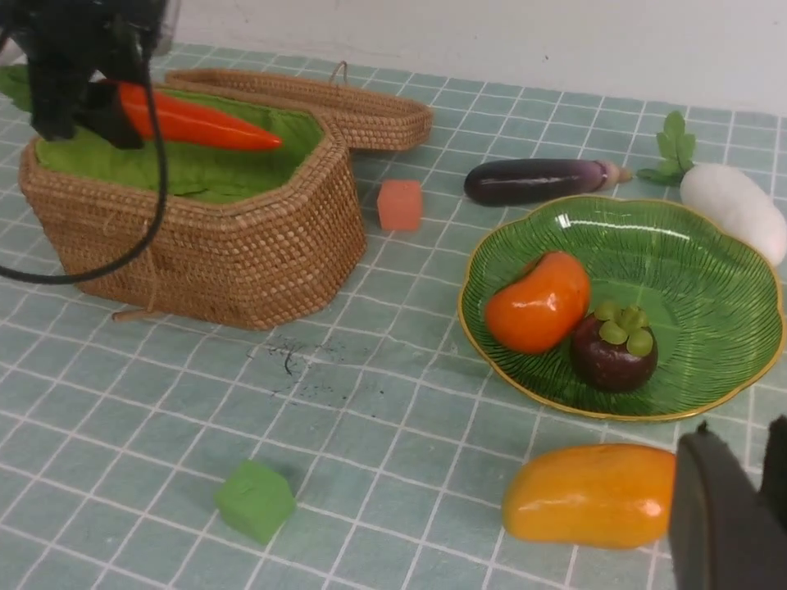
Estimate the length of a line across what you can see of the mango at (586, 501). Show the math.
Actual size ≈ 6.1 cm
Endpoints: (583, 545), (592, 445)
Apparent size = √((592 - 583)² + (545 - 445)²) = 100 px
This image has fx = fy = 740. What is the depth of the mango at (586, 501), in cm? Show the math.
Distance from the camera = focal length · actual size / apparent size = 740 · 6.1 / 100 = 45.1 cm
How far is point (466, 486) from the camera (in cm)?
51.6
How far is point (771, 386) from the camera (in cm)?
55.9
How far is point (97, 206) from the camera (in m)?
0.58
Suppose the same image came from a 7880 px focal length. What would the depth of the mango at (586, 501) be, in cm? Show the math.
Distance from the camera = focal length · actual size / apparent size = 7880 · 6.1 / 100 = 480.7 cm
